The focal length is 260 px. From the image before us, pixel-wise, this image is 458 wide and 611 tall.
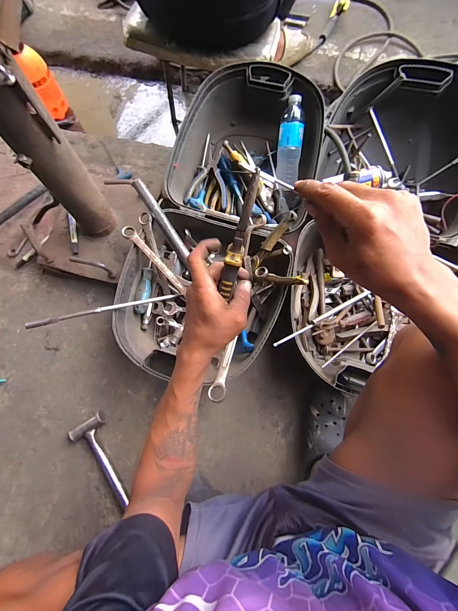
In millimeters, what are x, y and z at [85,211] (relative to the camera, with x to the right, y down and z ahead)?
(-333, -217, 608)

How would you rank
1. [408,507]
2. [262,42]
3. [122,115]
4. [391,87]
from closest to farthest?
1. [408,507]
2. [391,87]
3. [262,42]
4. [122,115]

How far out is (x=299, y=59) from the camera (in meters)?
1.093

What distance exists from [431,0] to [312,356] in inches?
71.01

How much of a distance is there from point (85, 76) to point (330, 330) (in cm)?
157.4

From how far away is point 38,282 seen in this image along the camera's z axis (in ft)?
2.423

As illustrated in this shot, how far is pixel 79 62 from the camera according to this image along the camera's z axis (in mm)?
1224

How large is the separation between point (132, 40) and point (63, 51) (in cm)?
70.5

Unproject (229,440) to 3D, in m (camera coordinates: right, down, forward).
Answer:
(0.002, 0.320, 0.625)

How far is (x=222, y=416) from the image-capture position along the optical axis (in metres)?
0.638

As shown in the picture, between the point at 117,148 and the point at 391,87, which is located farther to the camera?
the point at 117,148

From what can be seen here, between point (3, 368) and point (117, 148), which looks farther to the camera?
point (117, 148)

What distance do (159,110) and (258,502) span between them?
1.423m

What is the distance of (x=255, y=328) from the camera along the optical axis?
25.37 inches

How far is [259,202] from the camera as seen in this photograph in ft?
2.358

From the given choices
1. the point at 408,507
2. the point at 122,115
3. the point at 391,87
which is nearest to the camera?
the point at 408,507

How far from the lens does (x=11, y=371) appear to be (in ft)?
2.185

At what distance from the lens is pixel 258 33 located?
0.763 meters

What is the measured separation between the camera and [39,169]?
0.488 meters

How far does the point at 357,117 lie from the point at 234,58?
41.5 centimetres

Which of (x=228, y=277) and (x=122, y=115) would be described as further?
(x=122, y=115)

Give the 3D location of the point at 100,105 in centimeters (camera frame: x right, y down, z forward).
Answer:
(-59.4, -92.1, 121.0)

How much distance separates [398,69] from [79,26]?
146.0 cm
